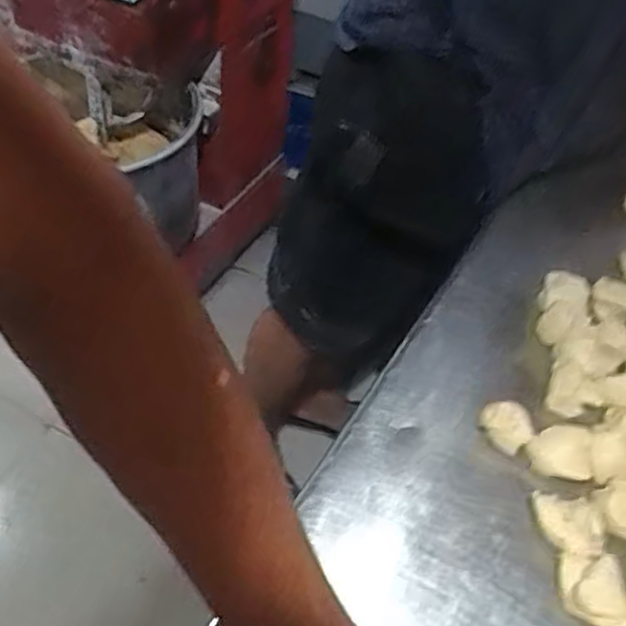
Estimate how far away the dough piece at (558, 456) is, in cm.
43.0
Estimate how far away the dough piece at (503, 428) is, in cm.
43.6
